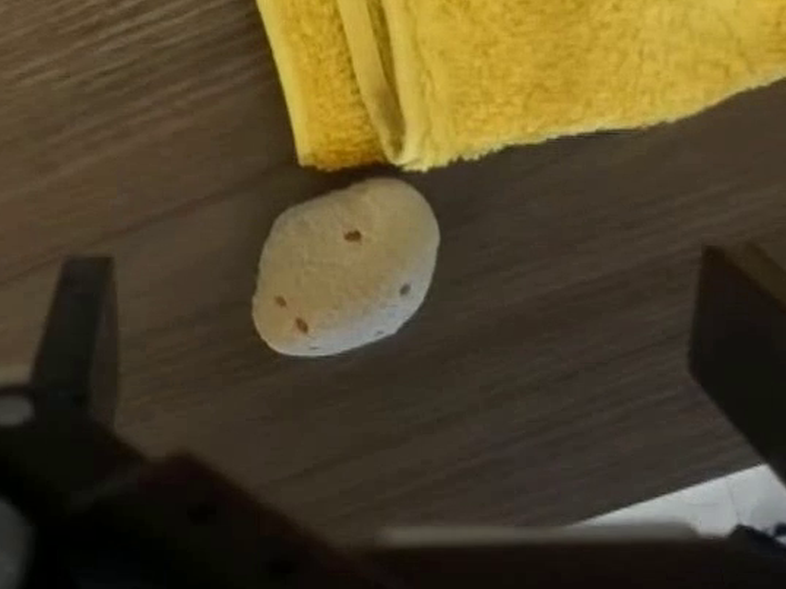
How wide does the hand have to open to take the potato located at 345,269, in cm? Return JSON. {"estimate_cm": 5.5}
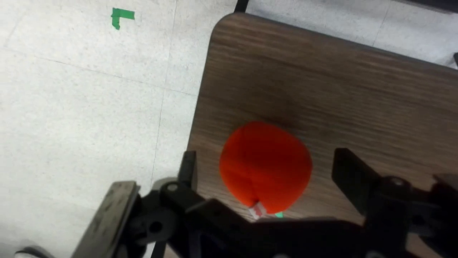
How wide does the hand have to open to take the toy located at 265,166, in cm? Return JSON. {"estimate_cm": 5.1}
